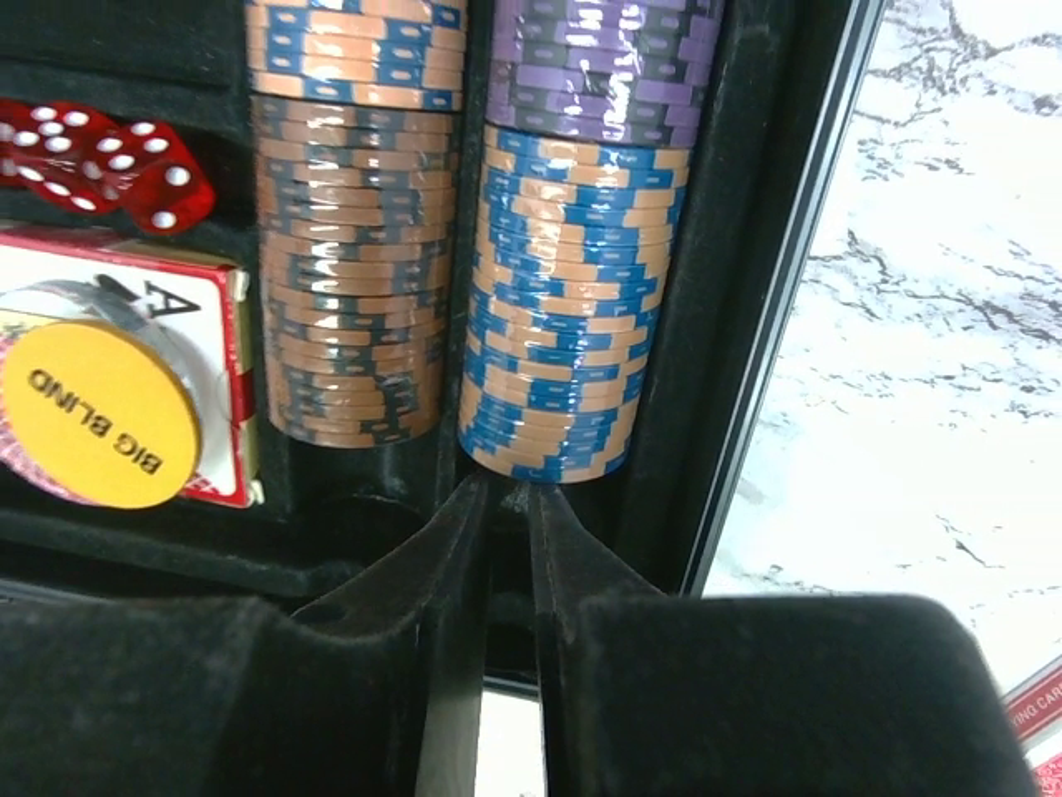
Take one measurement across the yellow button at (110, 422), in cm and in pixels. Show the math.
Real size ≈ 4.7 cm
Opposite edges: (21, 338), (180, 487)
Size in pixels = √((180 - 21)² + (487 - 338)²) = 218 px
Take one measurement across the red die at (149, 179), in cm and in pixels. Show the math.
Real size ≈ 1.8 cm
Opposite edges: (121, 200), (188, 152)
Size in pixels = √((188 - 121)² + (200 - 152)²) = 82 px
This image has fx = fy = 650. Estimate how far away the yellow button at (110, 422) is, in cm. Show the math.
Distance from the camera = focal length × real size / size in pixels = 650 × 4.7 / 218 = 14.0 cm
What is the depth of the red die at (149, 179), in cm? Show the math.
Distance from the camera = focal length × real size / size in pixels = 650 × 1.8 / 82 = 14.3 cm
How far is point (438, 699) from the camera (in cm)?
7.6
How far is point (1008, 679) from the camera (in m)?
0.202
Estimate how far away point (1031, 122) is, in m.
0.137
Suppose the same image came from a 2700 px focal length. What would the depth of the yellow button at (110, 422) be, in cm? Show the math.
Distance from the camera = focal length × real size / size in pixels = 2700 × 4.7 / 218 = 58.2 cm
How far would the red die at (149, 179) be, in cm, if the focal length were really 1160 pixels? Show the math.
Distance from the camera = focal length × real size / size in pixels = 1160 × 1.8 / 82 = 25.5 cm
